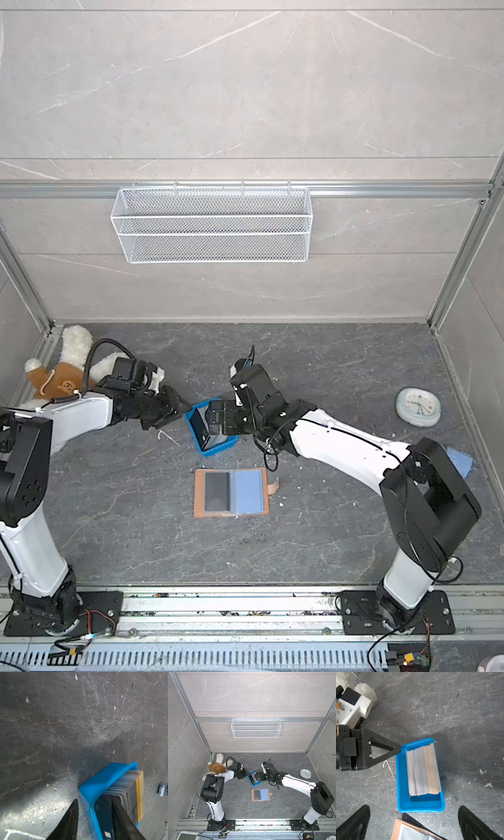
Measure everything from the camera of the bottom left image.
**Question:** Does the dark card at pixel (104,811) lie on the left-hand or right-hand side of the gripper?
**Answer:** right

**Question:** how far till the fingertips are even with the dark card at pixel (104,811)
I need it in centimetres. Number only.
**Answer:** 1.3

